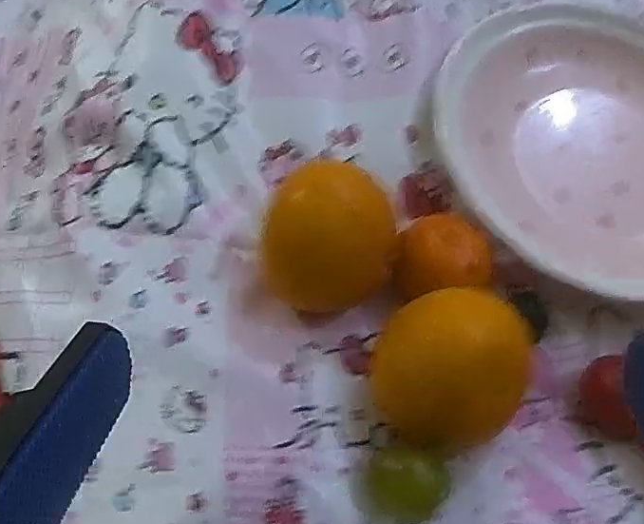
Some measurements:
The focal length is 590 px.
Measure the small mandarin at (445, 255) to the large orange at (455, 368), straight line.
58 mm.

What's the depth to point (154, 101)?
274 mm.

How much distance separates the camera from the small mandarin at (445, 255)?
240 mm.

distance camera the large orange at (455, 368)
198 mm.

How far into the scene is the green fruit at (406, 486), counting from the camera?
202 mm.

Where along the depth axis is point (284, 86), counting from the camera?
298 mm.

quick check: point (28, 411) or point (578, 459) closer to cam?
Point (28, 411).

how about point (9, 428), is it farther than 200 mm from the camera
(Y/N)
N.

